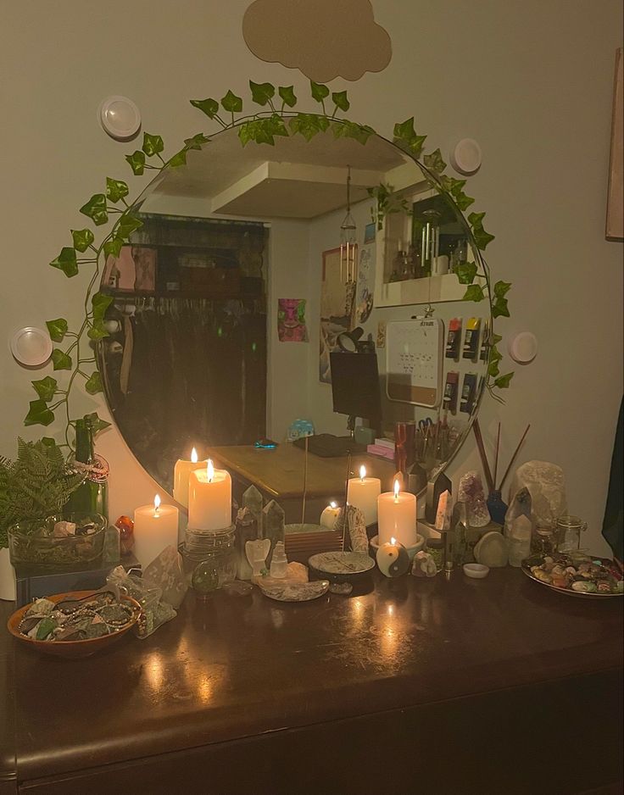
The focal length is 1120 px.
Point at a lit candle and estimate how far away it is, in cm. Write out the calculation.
Pixel: (209, 498)
Edge pixels: (208, 529), (209, 458)
Size in the image = √((209 - 208)² + (529 - 458)²) = 71 px
Actual size ≈ 12.4 cm
Distance = focal length × actual size / size in the image = 1120 × 12.4 / 71 = 195.6 cm
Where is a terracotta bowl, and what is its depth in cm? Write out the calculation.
Pixel: (69, 645)
Edge pixels: (12, 633), (132, 626)
Size in the image = √((132 - 12)² + (633 - 626)²) = 120 px
Actual size ≈ 18.1 cm
Distance = focal length × actual size / size in the image = 1120 × 18.1 / 120 = 168.9 cm
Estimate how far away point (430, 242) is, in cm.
218.9
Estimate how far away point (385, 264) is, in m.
2.146
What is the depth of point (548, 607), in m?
1.935
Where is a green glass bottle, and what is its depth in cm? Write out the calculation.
Pixel: (94, 475)
Edge pixels: (85, 419), (92, 513)
Size in the image = √((92 - 85)² + (513 - 419)²) = 94 px
Actual size ≈ 16.2 cm
Distance = focal length × actual size / size in the image = 1120 × 16.2 / 94 = 193.0 cm
